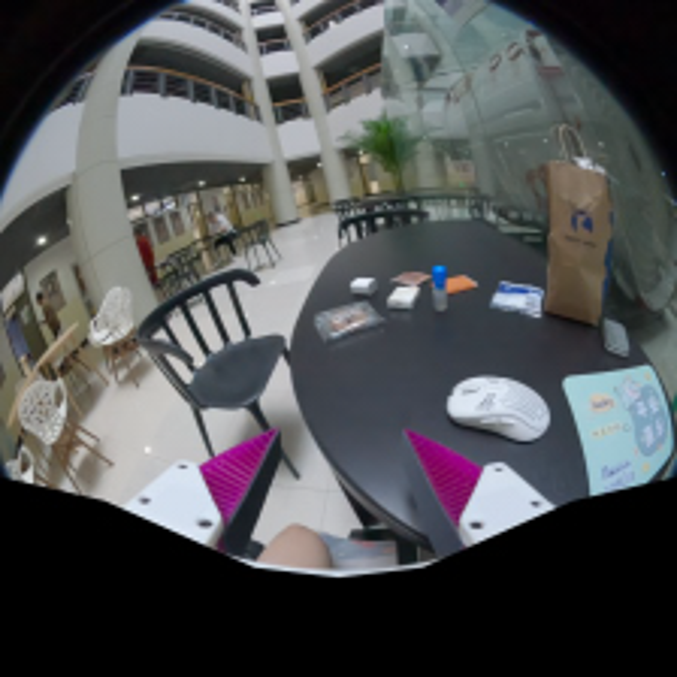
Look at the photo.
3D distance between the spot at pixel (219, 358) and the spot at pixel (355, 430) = 1004 millimetres
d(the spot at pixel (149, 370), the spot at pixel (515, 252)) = 3166 millimetres
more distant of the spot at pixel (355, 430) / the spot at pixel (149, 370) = the spot at pixel (149, 370)
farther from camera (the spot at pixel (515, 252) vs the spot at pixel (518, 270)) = the spot at pixel (515, 252)
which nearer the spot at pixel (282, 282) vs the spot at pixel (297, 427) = the spot at pixel (297, 427)
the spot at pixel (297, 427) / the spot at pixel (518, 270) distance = 1283 millimetres
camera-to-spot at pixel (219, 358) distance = 1117 millimetres
